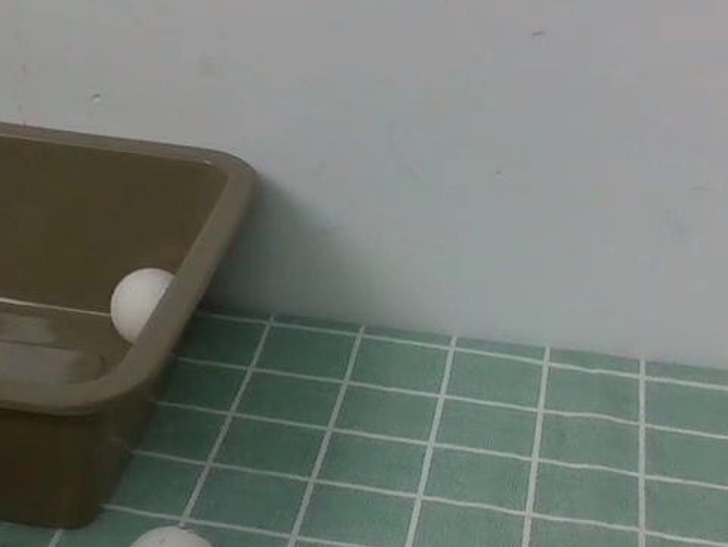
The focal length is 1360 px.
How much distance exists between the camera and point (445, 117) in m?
0.650

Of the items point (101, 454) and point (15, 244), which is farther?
point (15, 244)

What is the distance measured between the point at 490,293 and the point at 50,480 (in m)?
0.259

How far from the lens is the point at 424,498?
59.8cm

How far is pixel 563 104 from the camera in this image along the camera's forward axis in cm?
63.8

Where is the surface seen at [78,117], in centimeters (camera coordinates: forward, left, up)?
(68.5, 14.4, 7.8)

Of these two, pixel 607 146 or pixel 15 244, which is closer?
pixel 607 146

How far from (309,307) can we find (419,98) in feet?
0.447

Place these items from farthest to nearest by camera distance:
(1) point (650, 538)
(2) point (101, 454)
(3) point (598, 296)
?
(3) point (598, 296) > (1) point (650, 538) > (2) point (101, 454)

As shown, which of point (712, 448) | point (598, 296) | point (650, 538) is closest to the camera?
point (650, 538)

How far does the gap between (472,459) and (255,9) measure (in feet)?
0.757

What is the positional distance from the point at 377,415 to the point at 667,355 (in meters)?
0.159

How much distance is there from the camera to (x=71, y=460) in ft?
1.738

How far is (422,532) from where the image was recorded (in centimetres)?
57.7

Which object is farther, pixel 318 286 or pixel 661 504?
pixel 318 286

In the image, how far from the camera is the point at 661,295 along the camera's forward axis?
0.684 meters

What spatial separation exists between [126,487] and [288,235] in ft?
0.559

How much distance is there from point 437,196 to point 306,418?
0.420 ft

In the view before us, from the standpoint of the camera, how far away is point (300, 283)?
714 millimetres

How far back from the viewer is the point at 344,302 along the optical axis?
28.23 inches

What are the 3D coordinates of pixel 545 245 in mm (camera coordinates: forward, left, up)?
(680, -90, 14)

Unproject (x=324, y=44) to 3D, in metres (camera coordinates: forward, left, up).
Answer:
(0.641, 0.018, 0.107)

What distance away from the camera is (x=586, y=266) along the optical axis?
68.2 centimetres
